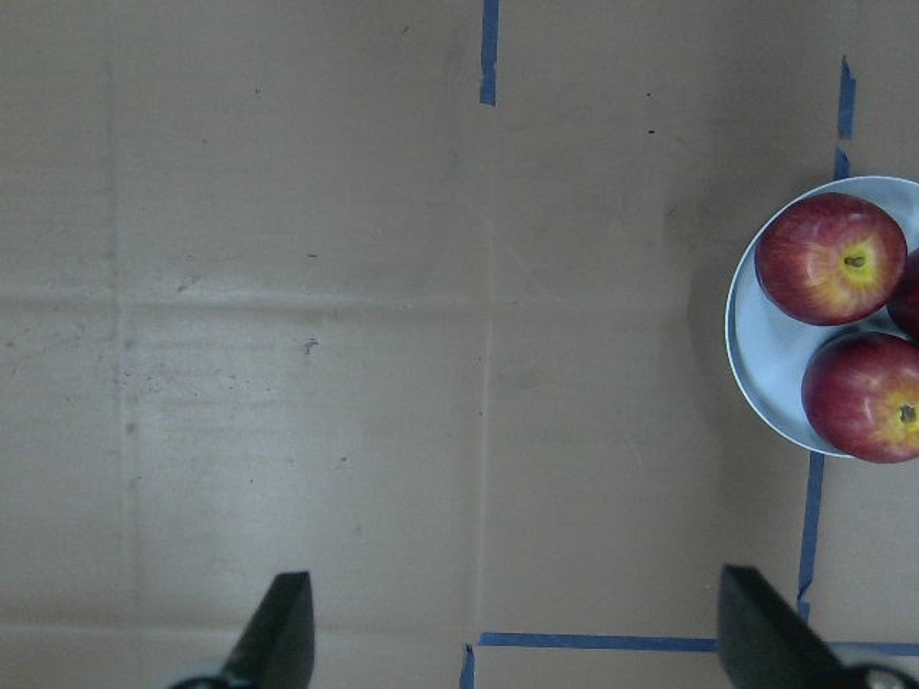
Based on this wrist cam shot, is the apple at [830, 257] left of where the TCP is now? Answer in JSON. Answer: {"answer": false}
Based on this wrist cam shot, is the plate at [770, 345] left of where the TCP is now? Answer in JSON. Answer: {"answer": false}
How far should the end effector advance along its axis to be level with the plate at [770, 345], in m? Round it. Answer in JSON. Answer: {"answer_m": 0.29}
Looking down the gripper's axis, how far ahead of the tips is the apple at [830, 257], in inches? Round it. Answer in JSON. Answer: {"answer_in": 9}
